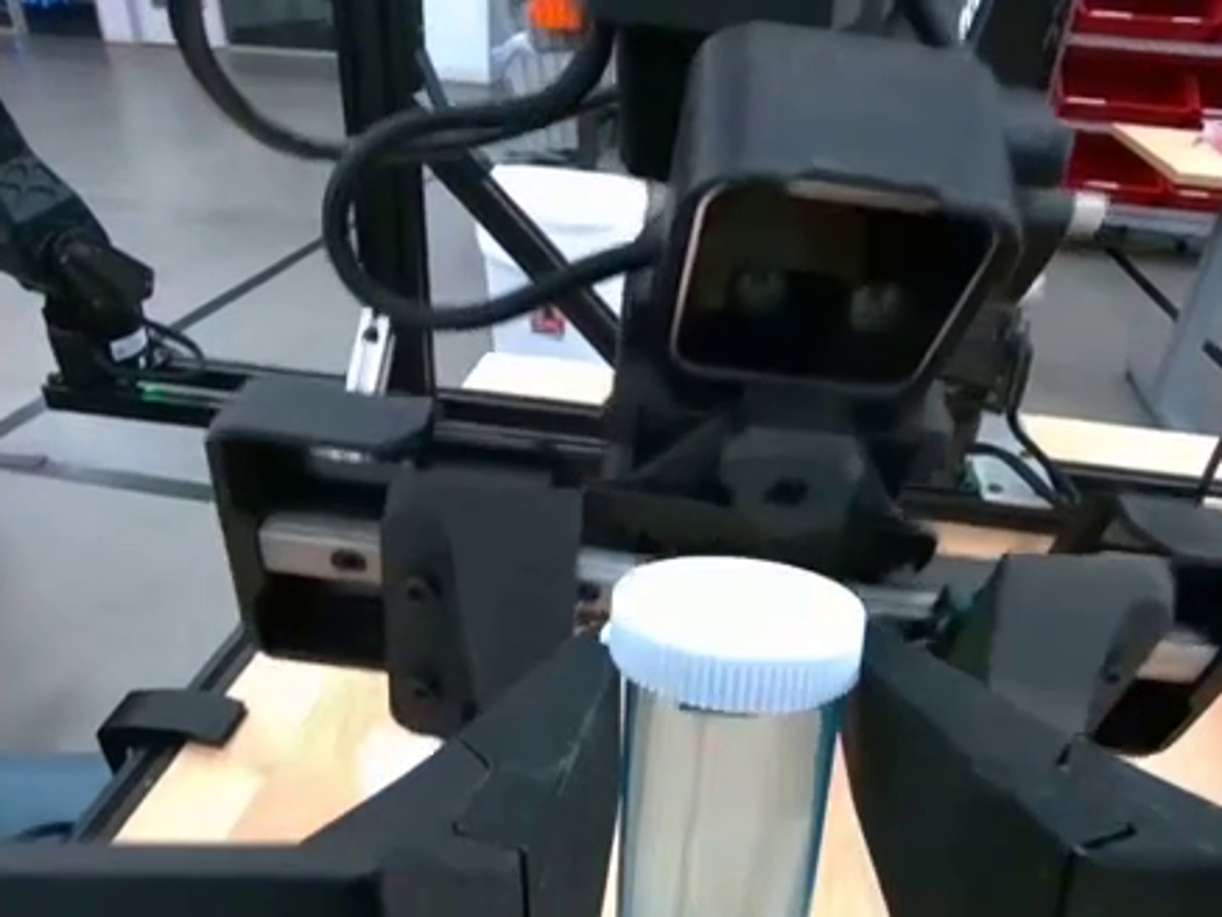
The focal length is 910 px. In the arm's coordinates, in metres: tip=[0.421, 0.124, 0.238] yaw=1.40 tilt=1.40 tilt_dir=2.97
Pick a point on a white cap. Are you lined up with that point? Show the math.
White cap: at (736, 638)
Spot straight below the gripper: (725, 655)
Gap right in the picture ≈ -0.001 m
Gap up in the picture ≈ -0.016 m
Picture right, in the arm's axes = (cos(yaw), sin(yaw)) = (cos(1.40), sin(1.40)) = (0.170, 0.985)
Picture up, in the arm's axes = (-sin(yaw), cos(yaw)) = (-0.985, 0.170)
Move = gap right · picture right + gap up · picture up = -0.001 · (0.170, 0.985) + (-0.016) · (-0.985, 0.170) = (0.016, -0.004) m
New position = tip + move = (0.421, 0.124) + (0.016, -0.004) = (0.437, 0.120) m
Distance to move = √(0.016² + (-0.004)²) = 0.016 m
Lined up (within 0.02 m)? 0.016 < 0.02, so yes
